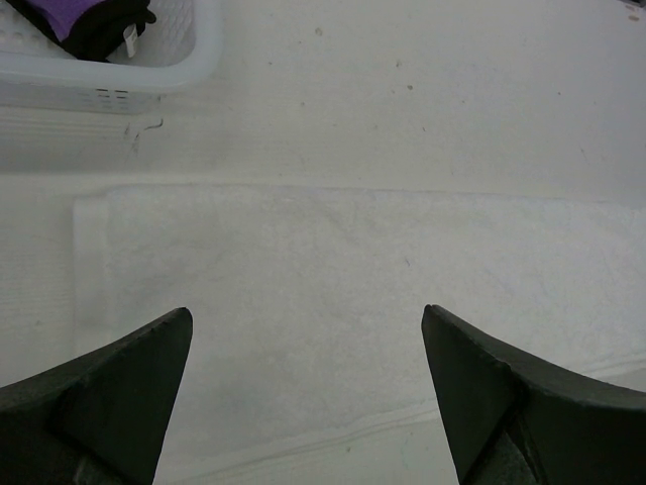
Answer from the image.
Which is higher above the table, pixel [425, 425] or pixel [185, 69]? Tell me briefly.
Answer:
It's pixel [185, 69].
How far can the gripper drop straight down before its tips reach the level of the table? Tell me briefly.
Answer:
I'd estimate 16.1 cm.
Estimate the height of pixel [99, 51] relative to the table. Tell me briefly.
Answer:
Its height is 3.0 cm.
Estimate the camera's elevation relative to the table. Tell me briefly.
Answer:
The camera is at 30.2 cm.
